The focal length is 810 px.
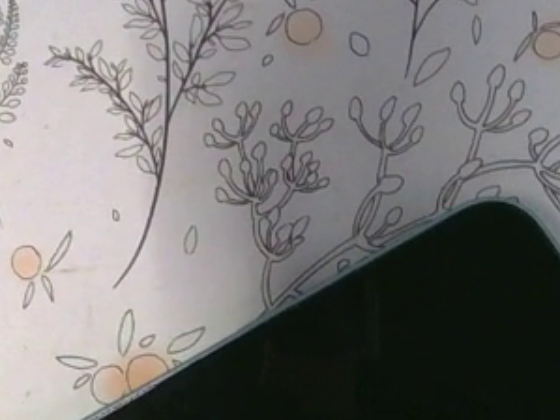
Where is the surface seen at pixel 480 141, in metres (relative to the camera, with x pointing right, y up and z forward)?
(0.044, 0.016, 0.200)

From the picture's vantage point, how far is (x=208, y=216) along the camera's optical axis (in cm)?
19.7

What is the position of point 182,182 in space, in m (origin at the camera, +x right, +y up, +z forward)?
(-0.024, 0.007, 0.198)

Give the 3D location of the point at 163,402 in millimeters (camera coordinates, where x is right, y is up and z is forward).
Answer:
(-27, -44, 184)

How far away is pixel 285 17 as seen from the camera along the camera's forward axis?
0.204 m

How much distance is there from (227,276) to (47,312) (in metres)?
0.046

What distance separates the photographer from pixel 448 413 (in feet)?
0.604

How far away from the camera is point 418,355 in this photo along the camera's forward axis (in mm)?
185

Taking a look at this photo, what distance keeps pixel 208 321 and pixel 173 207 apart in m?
0.029

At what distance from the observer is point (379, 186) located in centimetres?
19.9

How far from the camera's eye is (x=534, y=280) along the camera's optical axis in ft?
0.613

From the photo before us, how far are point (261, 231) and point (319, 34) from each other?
5.0cm

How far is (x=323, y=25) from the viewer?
203 millimetres

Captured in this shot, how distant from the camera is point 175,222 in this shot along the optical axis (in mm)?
197

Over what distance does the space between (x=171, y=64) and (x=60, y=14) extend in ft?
0.107

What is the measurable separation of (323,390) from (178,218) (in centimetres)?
5.2

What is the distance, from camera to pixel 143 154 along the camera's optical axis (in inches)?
7.84

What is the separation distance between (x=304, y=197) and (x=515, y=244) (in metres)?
0.046
